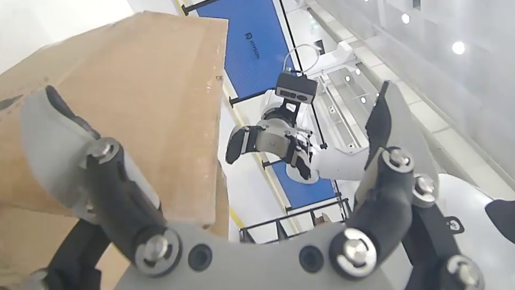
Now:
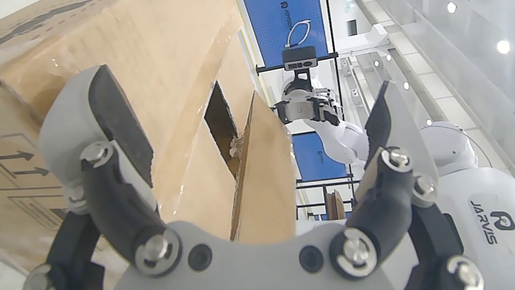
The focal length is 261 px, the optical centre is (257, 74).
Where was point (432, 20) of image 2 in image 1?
[391, 32]
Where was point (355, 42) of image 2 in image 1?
[324, 61]
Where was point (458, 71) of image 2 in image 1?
[423, 75]
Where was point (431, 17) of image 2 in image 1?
[389, 29]
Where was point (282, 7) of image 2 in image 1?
[247, 38]
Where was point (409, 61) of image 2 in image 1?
[376, 72]
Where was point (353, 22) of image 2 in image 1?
[319, 42]
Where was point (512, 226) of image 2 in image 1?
[461, 229]
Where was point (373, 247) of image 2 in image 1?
on the gripper
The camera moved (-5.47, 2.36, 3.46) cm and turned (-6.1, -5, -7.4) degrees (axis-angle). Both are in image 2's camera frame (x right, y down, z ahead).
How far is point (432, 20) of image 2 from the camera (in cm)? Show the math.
Match in image 1: (391, 32)
Lens distortion: too large to triangulate
Depth ≈ 532.1 cm
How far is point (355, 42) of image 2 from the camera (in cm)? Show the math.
Match in image 1: (324, 61)
Lens distortion: small
Corrected for the turn = (324, 61) rotated by (6.1, 5, 7.4) degrees = (353, 43)
Shift in x = 353 − 355 = -2 px, too small to triangulate
Depth ≈ 614.9 cm
